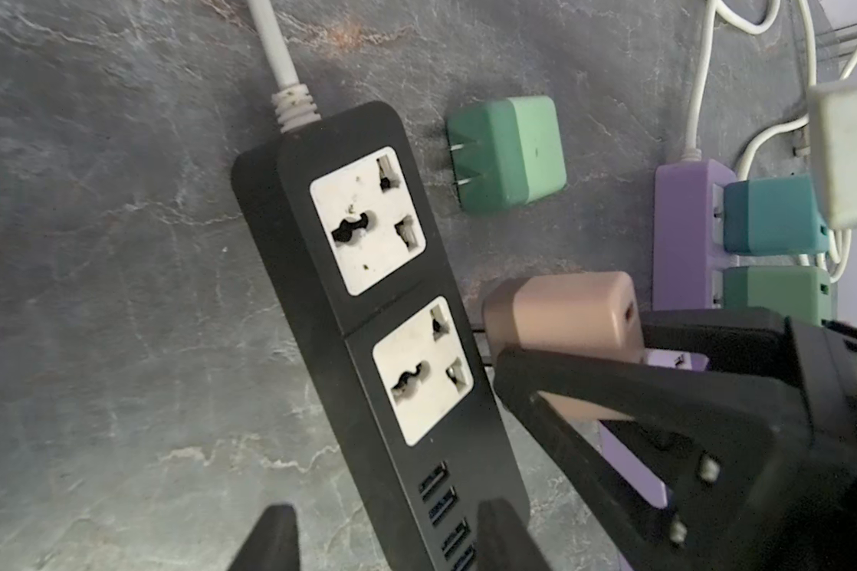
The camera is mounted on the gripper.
Prompt: How far is it from the fingertips to the green plug at column 504, row 134, in cm? Leave out the unit.
Response: 15.1

Prompt: how far ahead of the gripper tips is the black power strip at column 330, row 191 along its axis
In cm, please. Leave out the unit.
Response: 7.9

Prompt: Is the black power strip rightward of where the gripper currently is? (yes/no)
Response: no

Prompt: The black power strip relative to the end effector axis, up/down, as seen from the wrist camera, in cm? Leave out the unit. Use signs: + is up.
Response: +3.2

